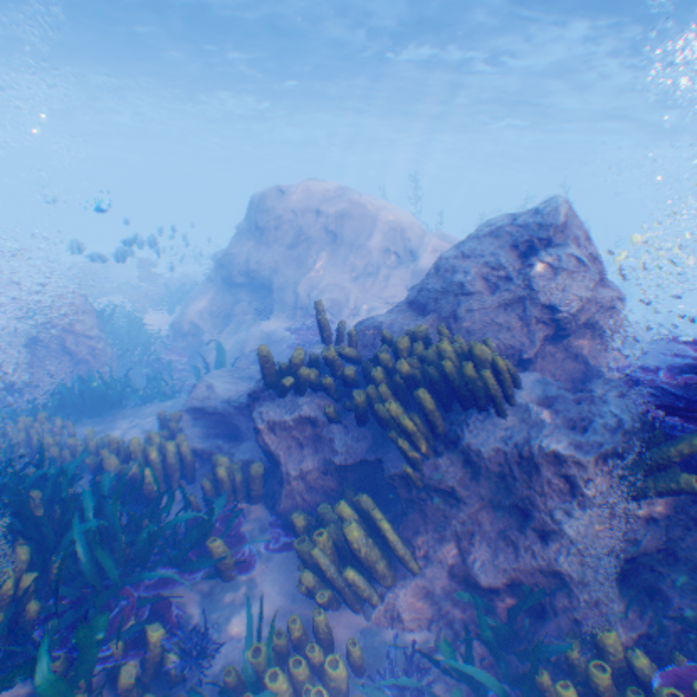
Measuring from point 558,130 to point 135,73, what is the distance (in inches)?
1112

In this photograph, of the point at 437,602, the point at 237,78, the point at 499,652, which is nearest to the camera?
the point at 499,652

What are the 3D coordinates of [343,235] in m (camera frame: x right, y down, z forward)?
(-0.17, -3.25, 15.06)

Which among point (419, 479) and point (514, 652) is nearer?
point (514, 652)

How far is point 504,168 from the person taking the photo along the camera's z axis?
2223 inches

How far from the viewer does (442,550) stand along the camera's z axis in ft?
16.8

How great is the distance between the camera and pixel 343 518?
530cm

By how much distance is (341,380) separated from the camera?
6.03 metres

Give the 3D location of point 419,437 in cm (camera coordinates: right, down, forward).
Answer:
(65, 81, 511)

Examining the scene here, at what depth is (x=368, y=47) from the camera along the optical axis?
78.0ft

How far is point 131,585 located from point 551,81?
29164mm

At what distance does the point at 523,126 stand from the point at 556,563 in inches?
1497

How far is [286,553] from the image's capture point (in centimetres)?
582

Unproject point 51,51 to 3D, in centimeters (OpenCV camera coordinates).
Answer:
(-1647, -1649, 2805)

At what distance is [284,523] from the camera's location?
622 cm

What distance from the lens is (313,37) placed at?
2305cm

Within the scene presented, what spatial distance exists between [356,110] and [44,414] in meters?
32.8

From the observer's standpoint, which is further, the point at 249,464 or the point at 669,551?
the point at 249,464

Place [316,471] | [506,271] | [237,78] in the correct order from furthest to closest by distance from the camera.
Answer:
[237,78], [506,271], [316,471]

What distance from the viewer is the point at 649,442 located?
14.6 feet

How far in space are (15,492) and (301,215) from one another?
1159 cm

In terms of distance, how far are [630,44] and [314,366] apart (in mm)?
22588

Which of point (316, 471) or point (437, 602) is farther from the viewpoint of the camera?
point (316, 471)
